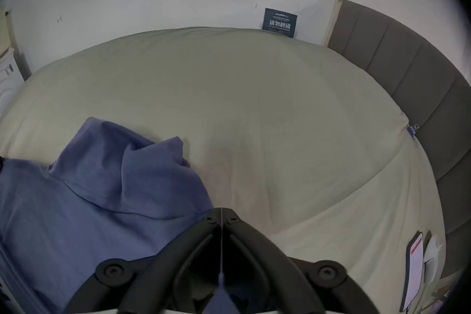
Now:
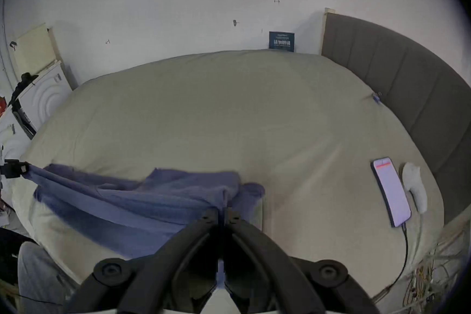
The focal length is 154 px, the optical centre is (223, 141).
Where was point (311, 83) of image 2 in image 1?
[340, 95]
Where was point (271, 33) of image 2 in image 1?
[267, 10]
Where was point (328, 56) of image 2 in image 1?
[339, 51]
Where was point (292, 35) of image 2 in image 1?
[294, 17]
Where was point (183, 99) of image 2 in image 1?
[109, 119]
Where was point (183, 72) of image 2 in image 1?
[131, 58]
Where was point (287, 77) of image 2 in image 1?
[303, 78]
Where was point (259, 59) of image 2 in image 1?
[252, 42]
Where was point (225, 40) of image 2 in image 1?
[204, 14]
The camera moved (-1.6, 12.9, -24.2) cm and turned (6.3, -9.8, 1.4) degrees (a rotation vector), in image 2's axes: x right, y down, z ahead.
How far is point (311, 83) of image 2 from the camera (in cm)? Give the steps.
In image 1: (340, 95)
Lens distortion: too large to triangulate
Depth by eye ≈ 47.4 cm
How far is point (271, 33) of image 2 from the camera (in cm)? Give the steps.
In image 1: (267, 10)
Lens distortion: too large to triangulate
Depth by eye ≈ 82.2 cm
